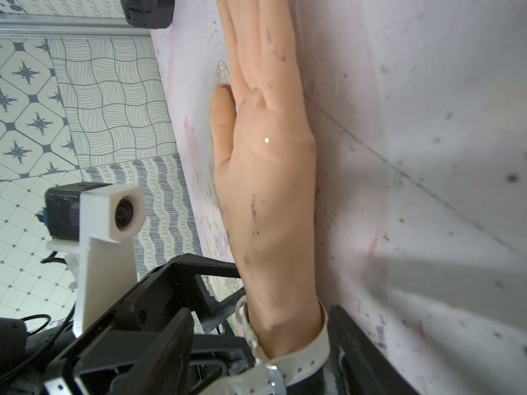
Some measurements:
Question: Horizontal and vertical move so the jaws point at the pale cream strap at <297, 365>?
Answer: Right: 0.018 m; down: 0.024 m

Question: i need the depth for the pale cream strap at <297, 365>
Answer: About 0.102 m

